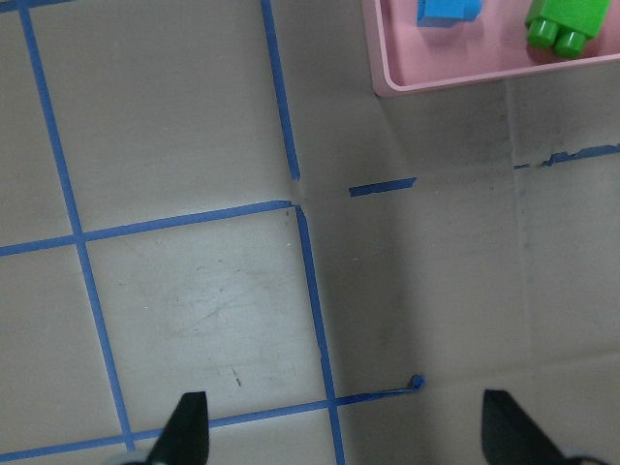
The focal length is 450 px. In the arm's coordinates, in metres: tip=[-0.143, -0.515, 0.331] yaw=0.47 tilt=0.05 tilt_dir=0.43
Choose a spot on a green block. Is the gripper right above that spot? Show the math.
Green block: pixel (565, 24)
Going straight down, the gripper lands at: (312, 251)
Offset right in the image ≈ 0.251 m
Offset up in the image ≈ 0.222 m
Image right, in the arm's axes = (cos(yaw), sin(yaw)) = (cos(0.47), sin(0.47)) = (0.892, 0.453)
Image up, in the arm's axes = (-sin(yaw), cos(yaw)) = (-0.453, 0.892)
Move = offset right × image right + offset up × image up = 0.251 × (0.892, 0.453) + 0.222 × (-0.453, 0.892) = (0.123, 0.312) m
New position = tip + move = (-0.143, -0.515) + (0.123, 0.312) = (-0.020, -0.203) m
Length of the move = √(0.123² + 0.312²) = 0.335 m
Lined up (within 0.02 m)? 0.335 ≥ 0.02, so no
